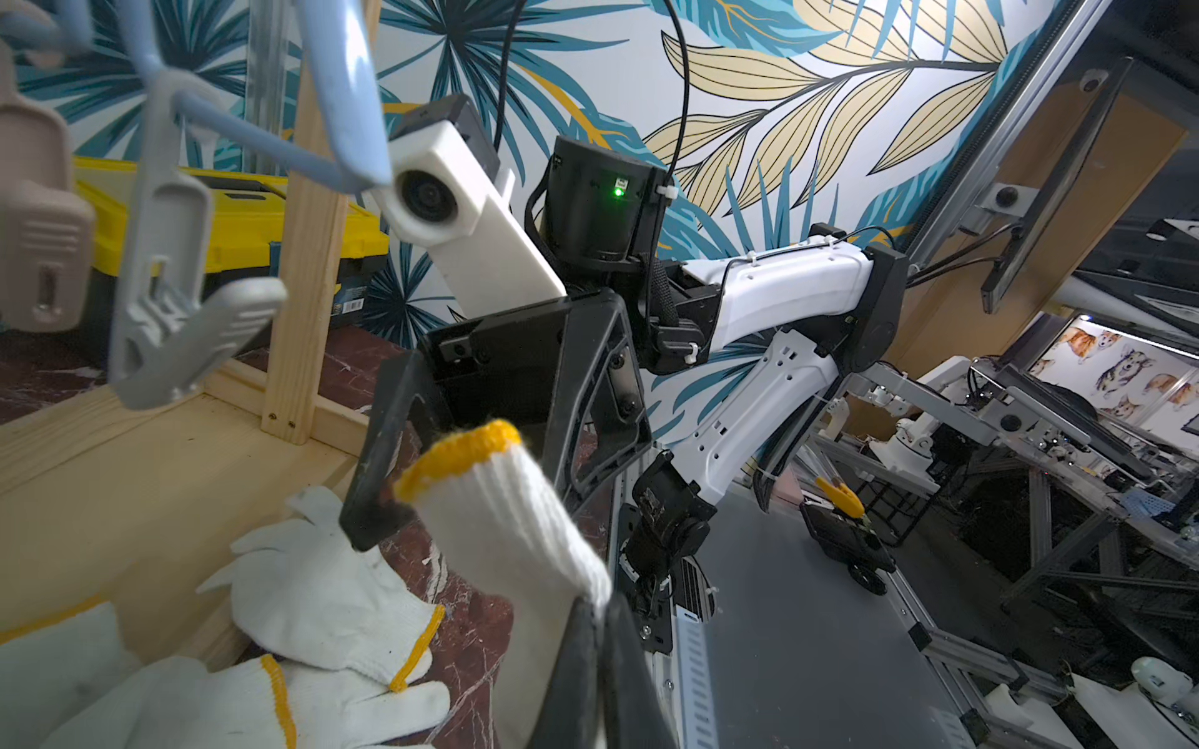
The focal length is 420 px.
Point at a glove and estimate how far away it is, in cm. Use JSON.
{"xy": [322, 610], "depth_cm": 34.2}
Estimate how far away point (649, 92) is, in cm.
61.5
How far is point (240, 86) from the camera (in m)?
0.635
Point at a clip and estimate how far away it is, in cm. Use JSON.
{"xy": [177, 339], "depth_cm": 9.4}
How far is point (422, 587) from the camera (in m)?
0.413
